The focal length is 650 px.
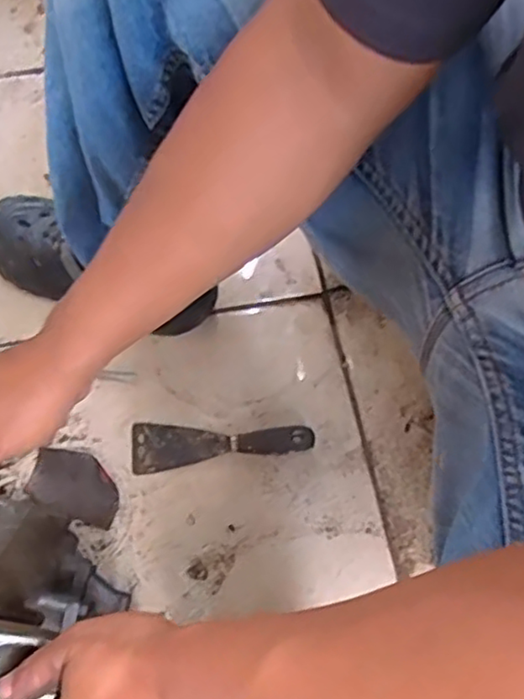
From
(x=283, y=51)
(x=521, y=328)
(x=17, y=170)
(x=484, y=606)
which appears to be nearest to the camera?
(x=484, y=606)

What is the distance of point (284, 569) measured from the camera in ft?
2.110

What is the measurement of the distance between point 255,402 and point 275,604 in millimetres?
224

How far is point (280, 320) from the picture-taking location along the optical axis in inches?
30.50

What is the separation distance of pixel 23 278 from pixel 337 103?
499mm

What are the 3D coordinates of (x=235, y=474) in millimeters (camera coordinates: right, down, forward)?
(-29, 137, 685)

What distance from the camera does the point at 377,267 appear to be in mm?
454

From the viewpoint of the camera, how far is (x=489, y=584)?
22.8 cm

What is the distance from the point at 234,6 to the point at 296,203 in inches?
4.60

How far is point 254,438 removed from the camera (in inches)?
27.02

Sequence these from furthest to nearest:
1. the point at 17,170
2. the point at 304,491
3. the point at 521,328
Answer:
the point at 17,170, the point at 304,491, the point at 521,328

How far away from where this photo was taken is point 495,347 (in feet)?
1.257

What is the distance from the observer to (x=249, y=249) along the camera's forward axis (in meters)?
0.386

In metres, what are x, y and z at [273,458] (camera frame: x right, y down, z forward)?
(0.012, 0.120, 0.693)

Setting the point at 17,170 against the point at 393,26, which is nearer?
the point at 393,26

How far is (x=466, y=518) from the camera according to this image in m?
0.340

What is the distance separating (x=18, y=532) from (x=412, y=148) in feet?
1.362

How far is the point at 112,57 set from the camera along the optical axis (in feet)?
1.502

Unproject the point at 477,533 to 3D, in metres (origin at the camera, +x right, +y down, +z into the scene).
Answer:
(0.107, 0.093, 0.321)

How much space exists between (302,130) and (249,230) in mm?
57

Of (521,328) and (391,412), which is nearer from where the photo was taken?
(521,328)

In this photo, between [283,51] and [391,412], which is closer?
[283,51]

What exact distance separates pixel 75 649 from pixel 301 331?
0.509 m
